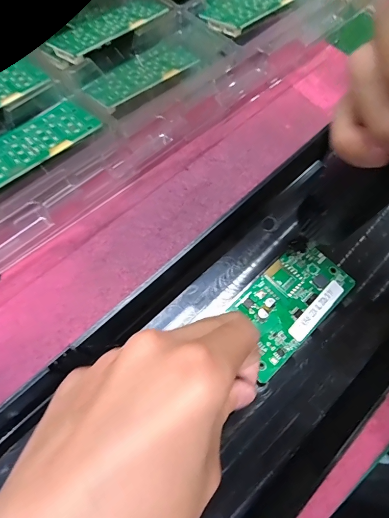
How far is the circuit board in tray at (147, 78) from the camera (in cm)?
28.3
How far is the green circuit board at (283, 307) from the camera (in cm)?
22.6
